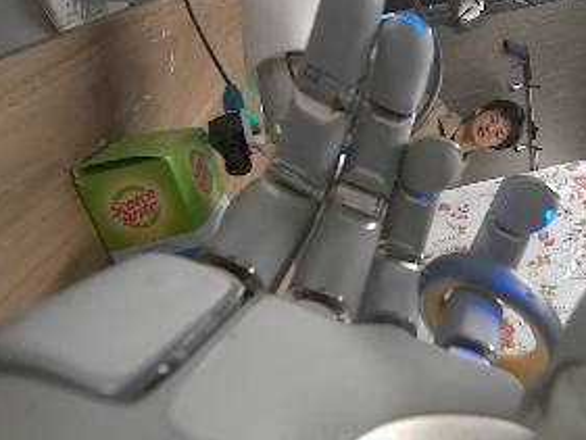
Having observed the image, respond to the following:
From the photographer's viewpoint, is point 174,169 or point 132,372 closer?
point 132,372

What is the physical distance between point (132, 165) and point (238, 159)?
64 millimetres

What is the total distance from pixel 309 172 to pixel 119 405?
0.059m

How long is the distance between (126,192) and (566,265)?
1007 millimetres

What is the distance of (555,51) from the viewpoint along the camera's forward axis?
1930 mm

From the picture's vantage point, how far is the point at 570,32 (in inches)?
74.38

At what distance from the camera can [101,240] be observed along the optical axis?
35.0 cm

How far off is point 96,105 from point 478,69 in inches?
77.63

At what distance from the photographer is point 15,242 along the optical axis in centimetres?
28.6

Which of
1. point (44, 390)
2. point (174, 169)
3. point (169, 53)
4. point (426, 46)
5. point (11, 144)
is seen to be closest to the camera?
point (44, 390)

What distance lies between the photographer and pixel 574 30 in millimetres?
1883

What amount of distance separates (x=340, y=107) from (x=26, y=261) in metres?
0.235

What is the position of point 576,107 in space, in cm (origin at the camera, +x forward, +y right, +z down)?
(204.2, 141.2, -53.2)

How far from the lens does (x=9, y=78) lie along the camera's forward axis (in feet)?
1.014

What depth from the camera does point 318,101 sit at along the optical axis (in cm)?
10.6

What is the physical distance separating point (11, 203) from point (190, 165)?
0.096 meters

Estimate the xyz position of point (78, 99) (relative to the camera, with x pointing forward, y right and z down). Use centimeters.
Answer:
(36.2, -13.2, -7.4)

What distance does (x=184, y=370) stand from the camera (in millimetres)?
70

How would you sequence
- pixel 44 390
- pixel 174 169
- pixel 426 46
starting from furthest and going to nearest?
1. pixel 174 169
2. pixel 426 46
3. pixel 44 390

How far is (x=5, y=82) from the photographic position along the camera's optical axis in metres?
0.306

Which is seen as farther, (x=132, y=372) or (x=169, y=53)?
(x=169, y=53)

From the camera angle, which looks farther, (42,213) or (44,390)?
(42,213)

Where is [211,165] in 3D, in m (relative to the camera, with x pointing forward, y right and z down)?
(0.382, -0.054, -0.038)
